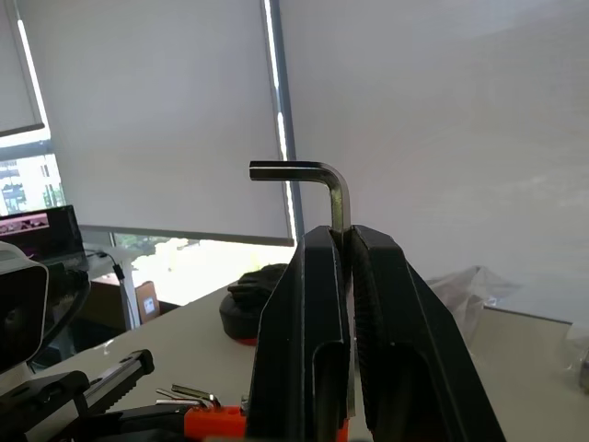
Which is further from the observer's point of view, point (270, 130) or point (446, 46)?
point (270, 130)

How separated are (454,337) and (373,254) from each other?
0.069 ft

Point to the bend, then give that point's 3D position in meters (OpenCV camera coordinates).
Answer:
(333, 177), at (0.012, -0.012, 0.099)

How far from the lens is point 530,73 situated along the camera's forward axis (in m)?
0.57

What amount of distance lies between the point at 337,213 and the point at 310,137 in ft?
2.55

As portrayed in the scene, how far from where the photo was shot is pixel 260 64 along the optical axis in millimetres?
857

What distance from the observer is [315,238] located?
0.09 m

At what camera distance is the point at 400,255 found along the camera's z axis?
7.5cm

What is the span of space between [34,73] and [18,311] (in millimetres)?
1596

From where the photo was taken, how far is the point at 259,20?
83.0 cm

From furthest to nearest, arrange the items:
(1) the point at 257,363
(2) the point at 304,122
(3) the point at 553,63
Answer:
(2) the point at 304,122 → (3) the point at 553,63 → (1) the point at 257,363

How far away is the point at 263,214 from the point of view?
0.96 meters

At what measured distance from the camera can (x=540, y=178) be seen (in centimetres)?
59.4

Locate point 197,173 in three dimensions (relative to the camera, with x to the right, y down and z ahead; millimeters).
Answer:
(-265, -139, 1048)

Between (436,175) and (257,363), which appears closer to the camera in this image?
(257,363)

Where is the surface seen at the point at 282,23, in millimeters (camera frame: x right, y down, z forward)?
(-15, -439, 800)

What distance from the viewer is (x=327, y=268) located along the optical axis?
0.07 m

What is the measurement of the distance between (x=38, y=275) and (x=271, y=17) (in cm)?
81.1
